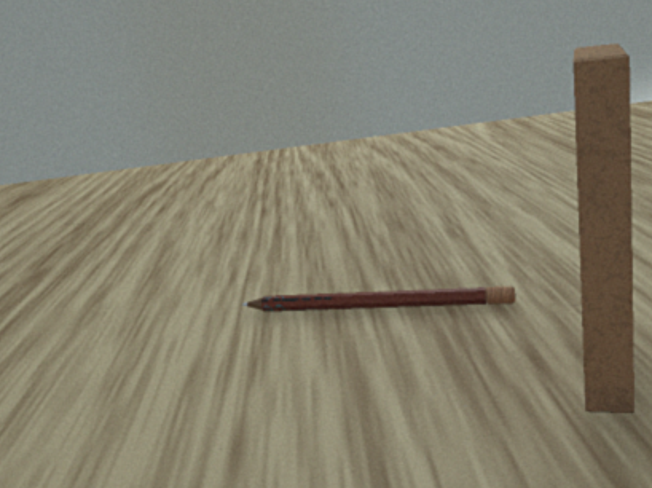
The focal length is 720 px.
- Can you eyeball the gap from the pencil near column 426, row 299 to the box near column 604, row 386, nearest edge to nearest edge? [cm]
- 4.8 cm
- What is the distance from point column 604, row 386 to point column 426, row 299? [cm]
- 11.9 cm
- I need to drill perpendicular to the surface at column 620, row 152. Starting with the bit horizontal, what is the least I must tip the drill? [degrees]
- 0 deg
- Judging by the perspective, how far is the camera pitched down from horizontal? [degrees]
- 16 deg
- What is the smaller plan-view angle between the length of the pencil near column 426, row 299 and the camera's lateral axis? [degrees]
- 14 deg
